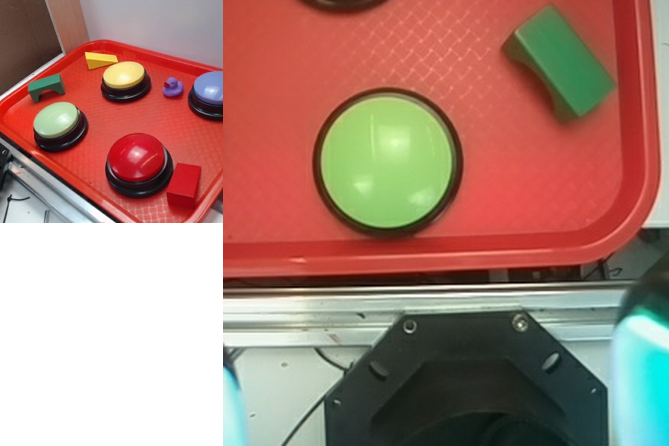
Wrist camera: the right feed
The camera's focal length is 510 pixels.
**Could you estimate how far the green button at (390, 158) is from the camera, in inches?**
11.0 in.

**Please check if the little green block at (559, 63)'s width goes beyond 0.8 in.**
Yes.

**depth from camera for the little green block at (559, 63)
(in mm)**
304 mm.

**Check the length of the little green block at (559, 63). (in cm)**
6.7 cm.

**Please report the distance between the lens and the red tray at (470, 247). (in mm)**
307 mm.

